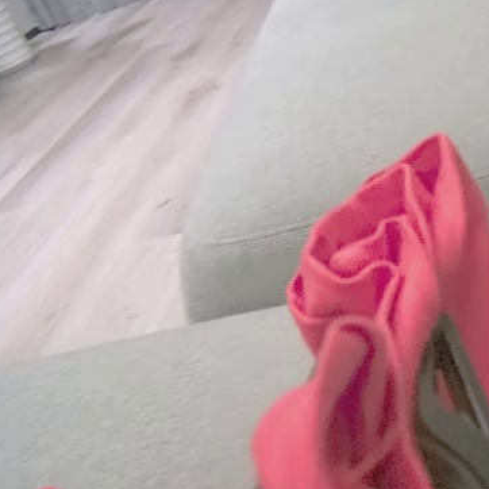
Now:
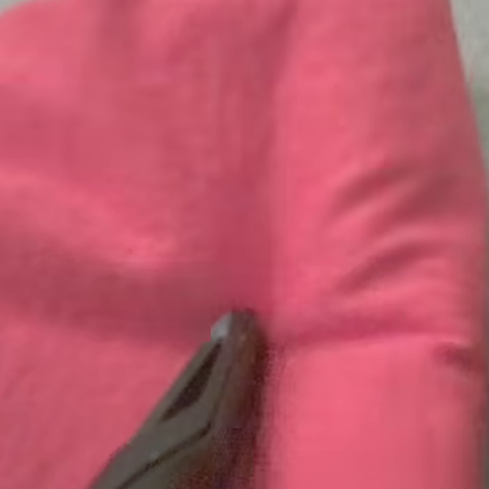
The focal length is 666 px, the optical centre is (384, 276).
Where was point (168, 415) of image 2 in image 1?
out of view
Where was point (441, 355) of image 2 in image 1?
out of view
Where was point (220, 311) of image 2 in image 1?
out of view
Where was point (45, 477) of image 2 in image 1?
out of view
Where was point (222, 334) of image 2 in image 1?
out of view
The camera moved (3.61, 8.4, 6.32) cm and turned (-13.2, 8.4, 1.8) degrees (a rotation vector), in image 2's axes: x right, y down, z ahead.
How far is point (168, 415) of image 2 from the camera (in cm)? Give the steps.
In image 1: out of view, so can't triangulate
Depth by eye ≈ 8.7 cm
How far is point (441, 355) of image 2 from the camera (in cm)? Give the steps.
In image 1: out of view, so can't triangulate
Depth by eye ≈ 9.0 cm
